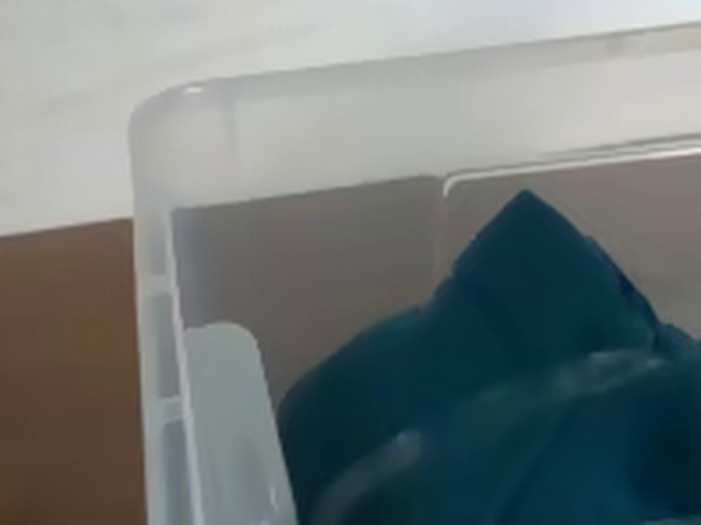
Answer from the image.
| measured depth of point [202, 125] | 34.8 centimeters |
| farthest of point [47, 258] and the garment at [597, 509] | Point [47, 258] |
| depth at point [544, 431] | 29.8 centimeters |
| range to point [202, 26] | 58.5 centimeters |
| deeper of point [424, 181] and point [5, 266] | Point [5, 266] |
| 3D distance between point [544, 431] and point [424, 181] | 10.6 centimeters |
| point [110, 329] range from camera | 50.9 centimeters |
